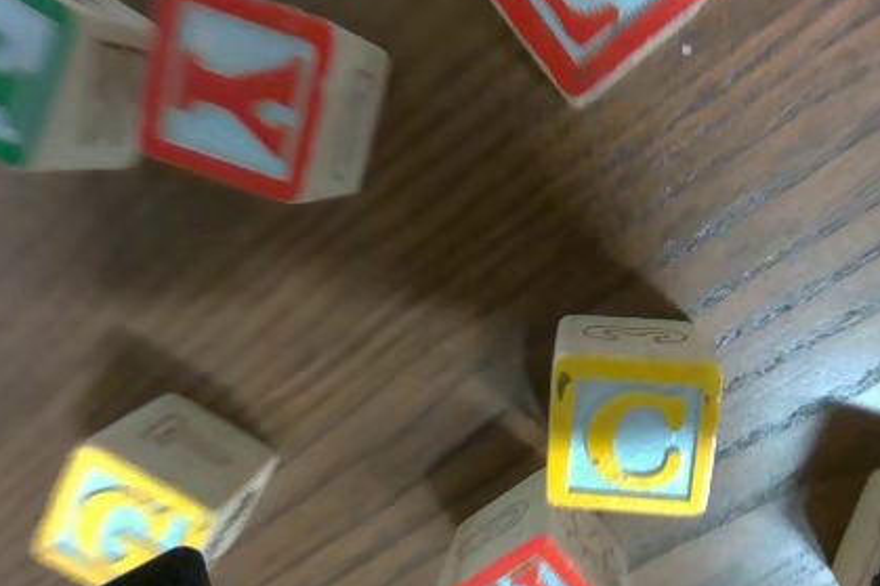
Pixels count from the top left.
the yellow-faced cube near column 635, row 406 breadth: 3 cm
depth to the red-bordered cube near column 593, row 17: 10 cm
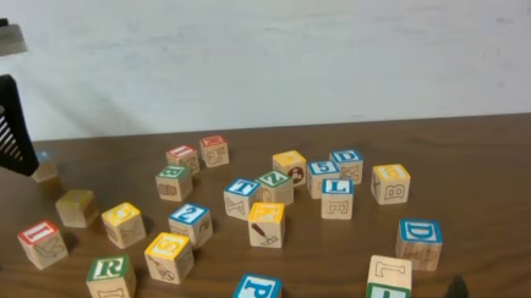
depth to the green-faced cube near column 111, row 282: 32 cm
